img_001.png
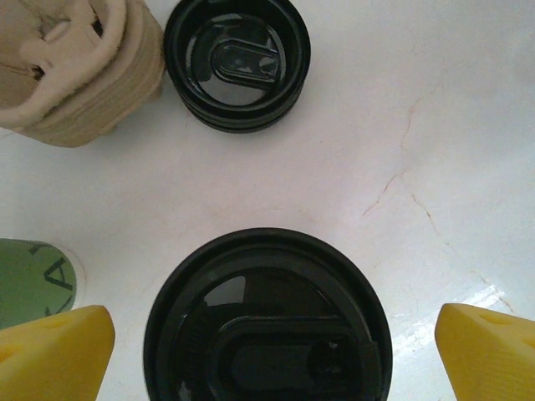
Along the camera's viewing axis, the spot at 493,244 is 222 mm out.
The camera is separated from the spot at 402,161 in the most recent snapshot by 232 mm.
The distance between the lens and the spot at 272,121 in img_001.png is 215 mm.
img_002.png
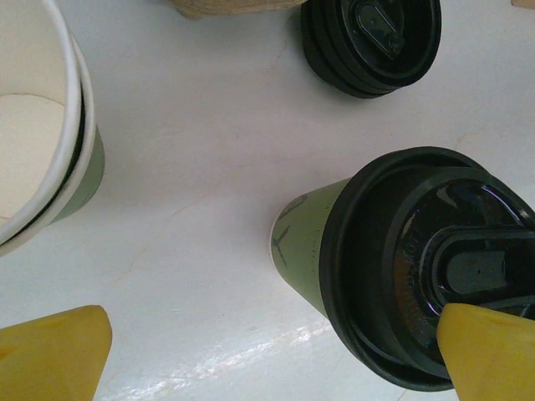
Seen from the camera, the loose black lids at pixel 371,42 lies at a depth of 211 mm.
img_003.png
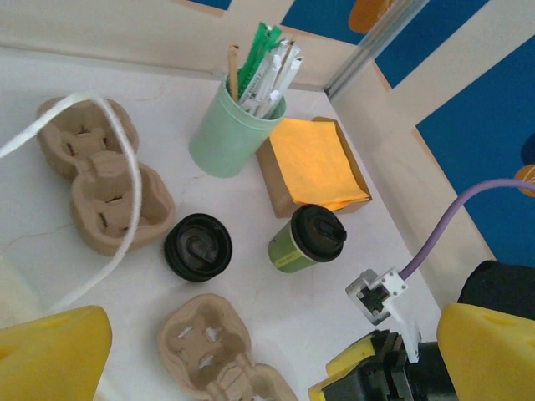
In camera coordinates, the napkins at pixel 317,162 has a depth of 665 mm.
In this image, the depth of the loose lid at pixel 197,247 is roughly 459 mm.
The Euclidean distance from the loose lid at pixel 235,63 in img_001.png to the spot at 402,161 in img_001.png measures 133 mm.
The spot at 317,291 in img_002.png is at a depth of 127 mm.
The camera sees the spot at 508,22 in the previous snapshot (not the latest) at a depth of 294 mm.
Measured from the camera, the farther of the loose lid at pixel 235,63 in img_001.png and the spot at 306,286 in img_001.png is the loose lid at pixel 235,63 in img_001.png.
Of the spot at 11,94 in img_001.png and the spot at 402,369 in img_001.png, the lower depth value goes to the spot at 11,94 in img_001.png.
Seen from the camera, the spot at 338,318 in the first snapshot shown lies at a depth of 112 mm.
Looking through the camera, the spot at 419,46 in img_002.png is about 216 mm away.
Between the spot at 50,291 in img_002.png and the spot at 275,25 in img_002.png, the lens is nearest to the spot at 50,291 in img_002.png.
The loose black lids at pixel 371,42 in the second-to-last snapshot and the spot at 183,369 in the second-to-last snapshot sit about 237 mm from each other.
